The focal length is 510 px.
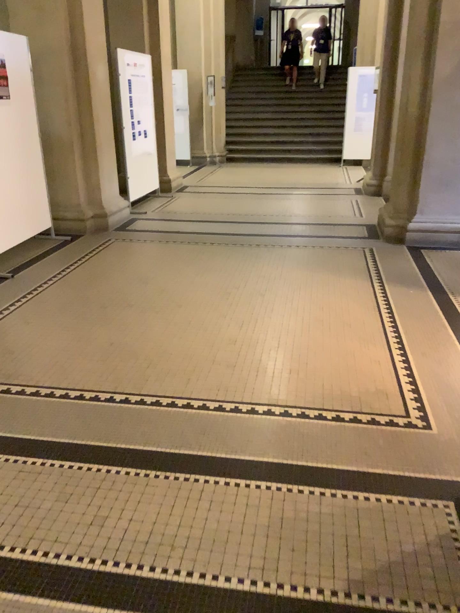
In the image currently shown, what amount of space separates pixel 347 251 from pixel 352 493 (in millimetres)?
3197

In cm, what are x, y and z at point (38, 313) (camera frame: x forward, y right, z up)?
(359, -134, -10)

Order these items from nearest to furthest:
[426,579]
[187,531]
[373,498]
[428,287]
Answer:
1. [426,579]
2. [187,531]
3. [373,498]
4. [428,287]

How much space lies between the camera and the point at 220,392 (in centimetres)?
260

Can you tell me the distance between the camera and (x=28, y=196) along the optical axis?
4883mm

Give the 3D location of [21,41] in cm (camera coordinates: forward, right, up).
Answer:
(468, -190, 237)

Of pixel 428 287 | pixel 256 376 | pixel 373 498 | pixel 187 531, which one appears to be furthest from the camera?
pixel 428 287

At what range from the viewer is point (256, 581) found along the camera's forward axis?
1564 millimetres

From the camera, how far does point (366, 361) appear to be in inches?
113

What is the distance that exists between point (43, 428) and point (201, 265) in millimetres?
2425

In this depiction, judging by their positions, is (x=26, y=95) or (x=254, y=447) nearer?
(x=254, y=447)

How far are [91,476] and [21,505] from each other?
26cm

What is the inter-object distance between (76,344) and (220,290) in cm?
124

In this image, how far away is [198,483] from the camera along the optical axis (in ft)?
6.47

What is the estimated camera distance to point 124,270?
4.42m

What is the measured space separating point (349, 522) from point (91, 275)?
314cm

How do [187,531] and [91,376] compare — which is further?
[91,376]

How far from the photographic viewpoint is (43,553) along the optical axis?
66.2 inches

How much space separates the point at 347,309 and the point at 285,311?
435mm

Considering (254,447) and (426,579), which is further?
(254,447)

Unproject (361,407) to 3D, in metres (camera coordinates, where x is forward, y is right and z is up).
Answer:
(2.45, 0.64, -0.51)

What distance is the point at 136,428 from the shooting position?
2.32 metres

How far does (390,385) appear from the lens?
8.63 ft
